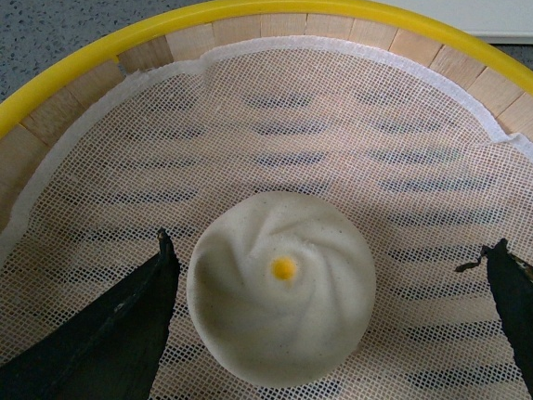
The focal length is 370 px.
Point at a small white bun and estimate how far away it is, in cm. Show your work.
Location: (281, 274)
Edges: (214, 355), (349, 221)
Span in the image = sqrt((349 - 214)^2 + (355 - 221)^2) = 190 px
Physical span: about 5.1 cm
Distance = focal length * physical span / span in the image = 370 * 5.1 / 190 = 9.9 cm
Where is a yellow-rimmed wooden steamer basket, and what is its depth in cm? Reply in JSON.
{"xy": [526, 107], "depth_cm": 12.9}
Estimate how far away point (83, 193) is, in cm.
12.6
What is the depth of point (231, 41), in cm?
13.4
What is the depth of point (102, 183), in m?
0.129
